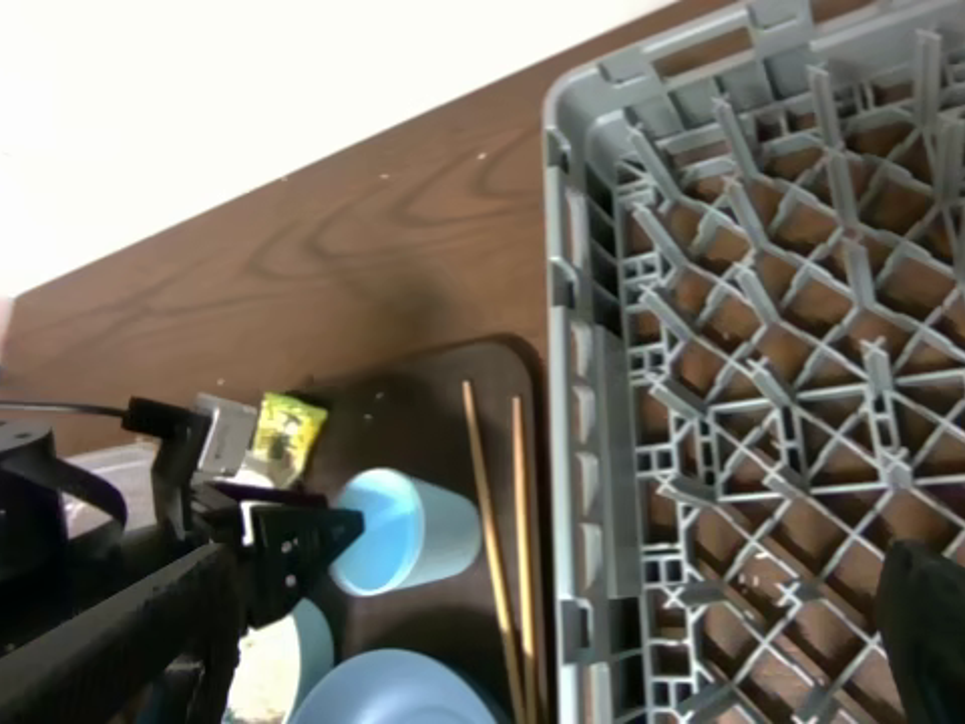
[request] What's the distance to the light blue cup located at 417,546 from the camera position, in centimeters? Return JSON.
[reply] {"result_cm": 39.1}
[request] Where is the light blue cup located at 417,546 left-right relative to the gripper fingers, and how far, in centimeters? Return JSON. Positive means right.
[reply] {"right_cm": -9.0}
